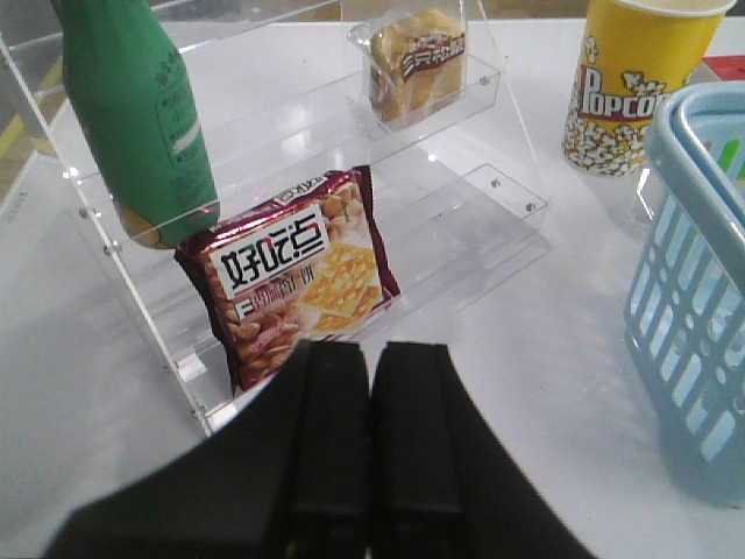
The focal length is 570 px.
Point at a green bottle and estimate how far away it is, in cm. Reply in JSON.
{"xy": [128, 87], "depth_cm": 30.5}
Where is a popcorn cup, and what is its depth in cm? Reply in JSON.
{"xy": [643, 51], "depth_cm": 48.9}
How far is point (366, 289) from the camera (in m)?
0.434
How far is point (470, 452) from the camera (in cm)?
8.2
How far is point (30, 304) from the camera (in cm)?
48.1
